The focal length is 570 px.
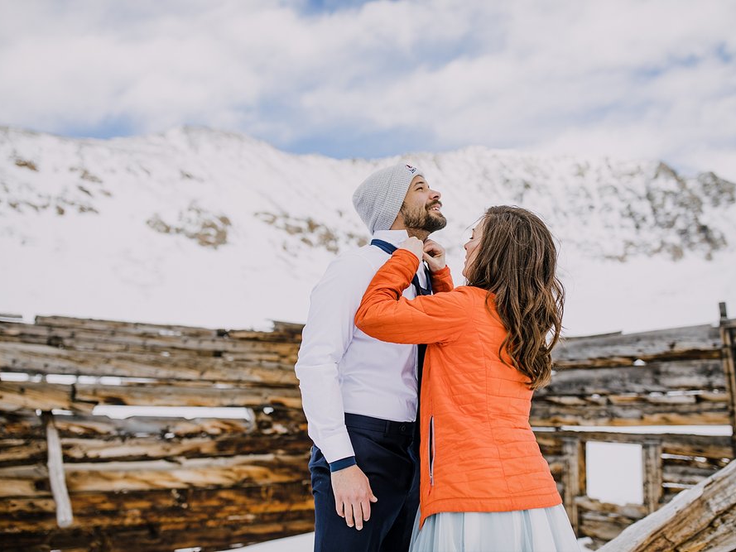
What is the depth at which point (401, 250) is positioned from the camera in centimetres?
207

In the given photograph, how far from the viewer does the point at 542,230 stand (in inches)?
82.6

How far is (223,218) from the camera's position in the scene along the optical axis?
114 ft

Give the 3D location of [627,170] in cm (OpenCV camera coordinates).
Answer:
(3478, -1417, 7506)

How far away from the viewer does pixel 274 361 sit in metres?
6.56

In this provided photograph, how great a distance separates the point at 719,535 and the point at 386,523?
198 cm

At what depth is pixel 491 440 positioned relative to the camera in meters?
1.81

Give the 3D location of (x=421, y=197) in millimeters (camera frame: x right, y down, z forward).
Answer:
(229, -334, 2405)

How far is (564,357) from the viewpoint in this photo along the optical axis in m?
6.99

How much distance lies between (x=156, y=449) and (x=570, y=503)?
15.1 feet

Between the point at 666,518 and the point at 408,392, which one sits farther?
the point at 666,518

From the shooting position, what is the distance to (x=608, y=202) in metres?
66.8

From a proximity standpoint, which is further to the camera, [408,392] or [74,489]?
[74,489]

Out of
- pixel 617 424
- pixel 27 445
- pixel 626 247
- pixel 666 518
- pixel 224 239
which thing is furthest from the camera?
pixel 626 247

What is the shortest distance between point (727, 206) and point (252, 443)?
72950mm

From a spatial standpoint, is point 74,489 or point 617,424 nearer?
point 74,489

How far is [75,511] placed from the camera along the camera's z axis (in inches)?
205

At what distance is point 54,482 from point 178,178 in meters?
36.0

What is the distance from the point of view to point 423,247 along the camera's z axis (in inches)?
88.9

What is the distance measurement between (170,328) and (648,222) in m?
66.0

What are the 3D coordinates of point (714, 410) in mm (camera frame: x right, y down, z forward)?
(3528, 1364, 5684)

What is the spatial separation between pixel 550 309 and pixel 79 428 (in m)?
4.91

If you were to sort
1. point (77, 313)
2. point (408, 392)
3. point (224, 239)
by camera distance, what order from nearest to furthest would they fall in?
1. point (408, 392)
2. point (77, 313)
3. point (224, 239)
